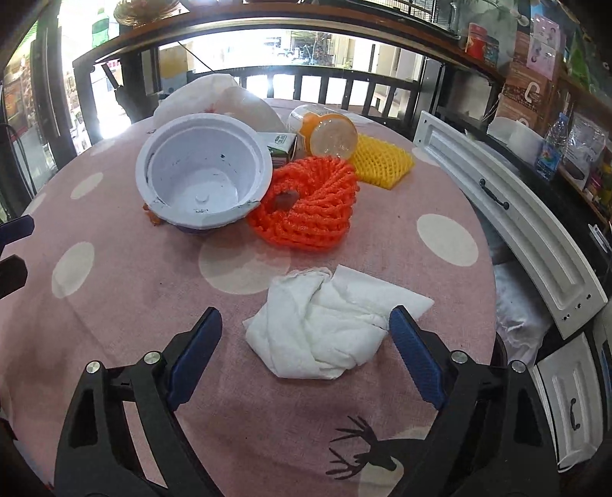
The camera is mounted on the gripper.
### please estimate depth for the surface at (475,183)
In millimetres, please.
About 503 mm from the camera.

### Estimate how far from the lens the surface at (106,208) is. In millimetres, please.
About 199 mm.

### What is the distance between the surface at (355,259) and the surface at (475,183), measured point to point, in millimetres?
The distance is about 562 mm.

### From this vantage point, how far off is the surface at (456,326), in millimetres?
Its depth is about 137 mm.

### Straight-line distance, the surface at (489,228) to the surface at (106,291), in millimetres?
Somewhere around 950 mm.

